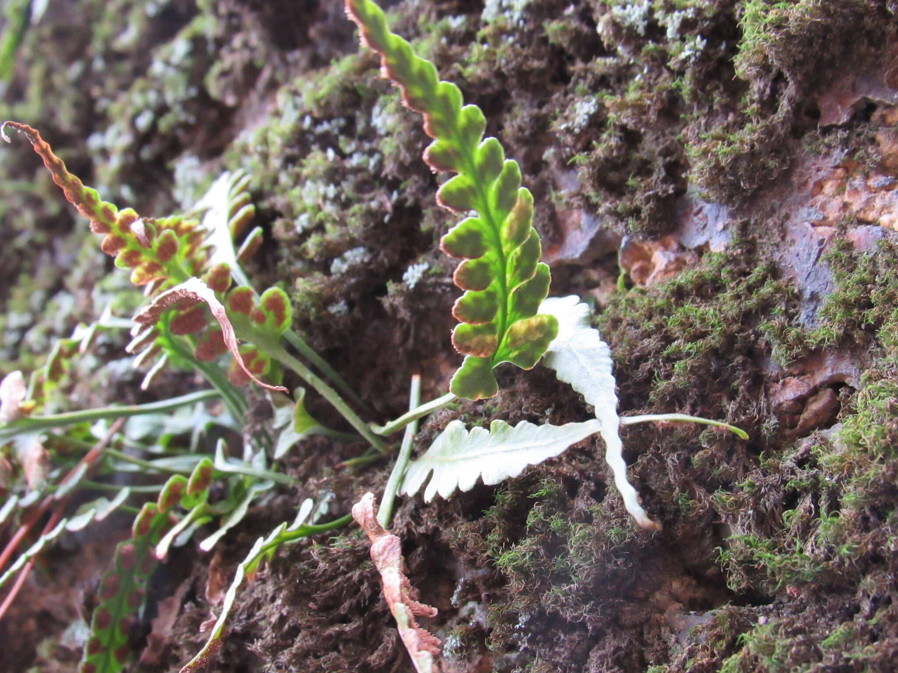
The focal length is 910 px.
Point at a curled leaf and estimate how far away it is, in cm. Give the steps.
Position in the image: (593, 386)
Edge pixels: (559, 298), (644, 528)
Span in pixels = sqrt((644 - 559)^2 + (528 - 298)^2) = 245 px
True span ≈ 3.4 cm
Distance = focal length * true span / span in pixels = 910 * 3.4 / 245 = 12.6 cm
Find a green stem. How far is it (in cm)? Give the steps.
Position in the image: (400, 458)
Edge pixels: (383, 527), (420, 378)
Span in pixels = sqrt((420 - 383)^2 + (527 - 378)^2) = 154 px
True span ≈ 2.5 cm
Distance = focal length * true span / span in pixels = 910 * 2.5 / 154 = 14.8 cm
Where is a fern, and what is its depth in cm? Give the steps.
Position in the image: (548, 439)
Edge pixels: (405, 490), (731, 425)
Span in pixels = sqrt((731 - 405)^2 + (490 - 425)^2) = 332 px
True span ≈ 4.6 cm
Distance = focal length * true span / span in pixels = 910 * 4.6 / 332 = 12.6 cm
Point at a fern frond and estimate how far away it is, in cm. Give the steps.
Position in the image: (489, 453)
Edge pixels: (406, 476), (600, 424)
Span in pixels = sqrt((600 - 406)^2 + (476 - 424)^2) = 201 px
True span ≈ 2.8 cm
Distance = focal length * true span / span in pixels = 910 * 2.8 / 201 = 12.7 cm
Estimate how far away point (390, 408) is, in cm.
17.0
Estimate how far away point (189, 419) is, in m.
0.20
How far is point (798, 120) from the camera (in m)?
0.14
